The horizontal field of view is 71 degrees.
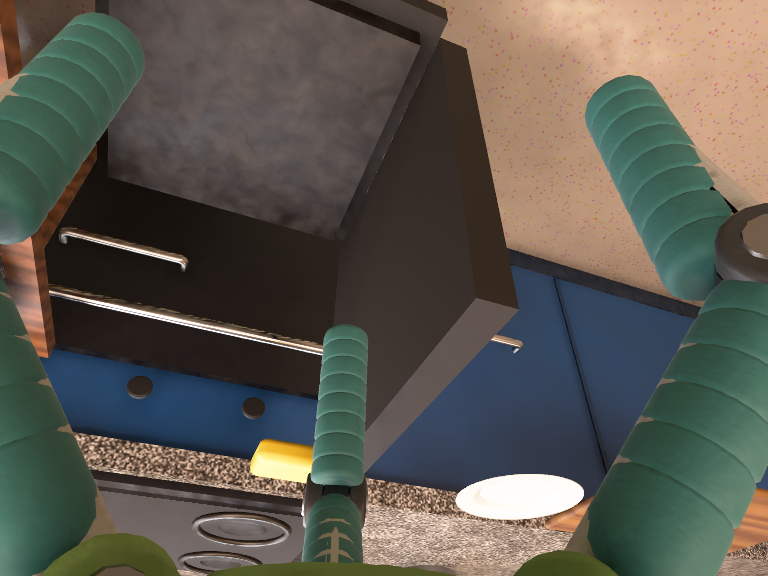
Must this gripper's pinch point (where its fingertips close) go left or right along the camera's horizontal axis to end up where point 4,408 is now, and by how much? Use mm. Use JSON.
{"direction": "left", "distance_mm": 33}

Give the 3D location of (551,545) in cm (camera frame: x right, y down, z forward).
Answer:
(37.9, 58.3, 121.4)

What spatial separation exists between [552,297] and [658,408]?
1.708 metres

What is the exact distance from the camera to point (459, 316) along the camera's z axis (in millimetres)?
449

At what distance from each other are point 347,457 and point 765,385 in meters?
0.099

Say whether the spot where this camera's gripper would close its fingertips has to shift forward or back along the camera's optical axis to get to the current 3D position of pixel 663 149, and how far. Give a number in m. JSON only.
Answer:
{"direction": "back", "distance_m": 0.040}

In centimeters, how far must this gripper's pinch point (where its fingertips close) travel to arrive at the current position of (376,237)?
66.2

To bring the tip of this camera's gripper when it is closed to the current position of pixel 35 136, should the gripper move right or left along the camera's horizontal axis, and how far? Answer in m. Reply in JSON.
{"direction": "left", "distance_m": 0.042}

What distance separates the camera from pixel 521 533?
45.21 inches

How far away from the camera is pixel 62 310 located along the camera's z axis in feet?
3.447

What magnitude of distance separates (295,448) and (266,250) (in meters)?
0.657

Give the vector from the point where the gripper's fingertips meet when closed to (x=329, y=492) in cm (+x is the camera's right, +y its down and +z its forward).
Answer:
(-0.9, 7.6, 1.0)

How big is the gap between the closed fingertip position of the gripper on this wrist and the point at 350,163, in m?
0.781

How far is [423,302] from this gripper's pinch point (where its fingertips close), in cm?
41.4

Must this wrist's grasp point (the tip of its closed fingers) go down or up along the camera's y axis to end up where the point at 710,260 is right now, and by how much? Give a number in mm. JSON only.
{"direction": "down", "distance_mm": 19}

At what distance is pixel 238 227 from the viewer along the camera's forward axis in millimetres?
1356

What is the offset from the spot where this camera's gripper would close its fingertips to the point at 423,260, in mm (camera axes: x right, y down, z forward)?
(47, -6, 441)

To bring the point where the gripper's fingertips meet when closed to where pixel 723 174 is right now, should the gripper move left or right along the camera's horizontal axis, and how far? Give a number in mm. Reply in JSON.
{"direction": "right", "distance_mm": 58}

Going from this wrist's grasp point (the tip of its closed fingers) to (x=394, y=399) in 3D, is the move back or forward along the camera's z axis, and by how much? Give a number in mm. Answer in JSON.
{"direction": "forward", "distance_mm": 425}

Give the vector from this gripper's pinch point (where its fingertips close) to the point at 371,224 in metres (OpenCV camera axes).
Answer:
(-0.014, -0.076, 0.711)
